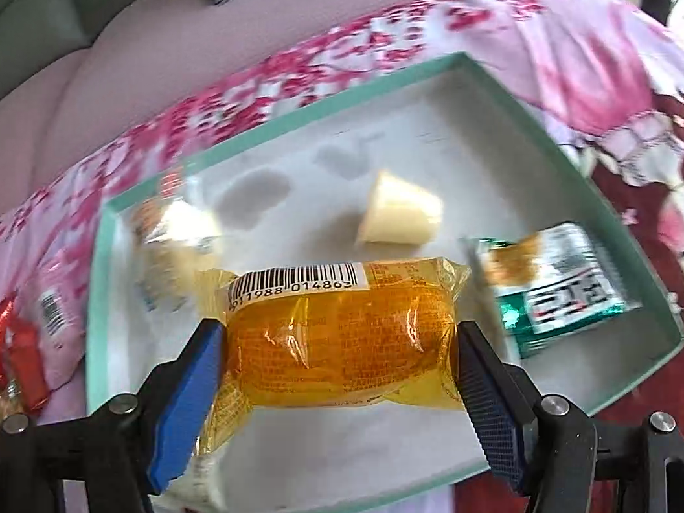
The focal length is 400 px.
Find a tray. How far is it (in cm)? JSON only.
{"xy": [522, 113], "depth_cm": 21.5}
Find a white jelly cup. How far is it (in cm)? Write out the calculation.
Location: (399, 216)
Edge pixels: (393, 245), (413, 182)
Span in pixels = √((413 − 393)² + (245 − 182)²) = 66 px
Real span ≈ 3.4 cm
Distance from the camera = focal length × real span ÷ span in pixels = 400 × 3.4 ÷ 66 = 20.6 cm
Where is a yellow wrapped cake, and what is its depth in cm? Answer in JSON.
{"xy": [341, 339], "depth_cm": 11.0}
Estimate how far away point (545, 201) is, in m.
0.201
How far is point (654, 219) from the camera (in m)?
0.174
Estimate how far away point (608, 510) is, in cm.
11.0
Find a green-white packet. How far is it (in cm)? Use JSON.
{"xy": [554, 281], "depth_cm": 15.2}
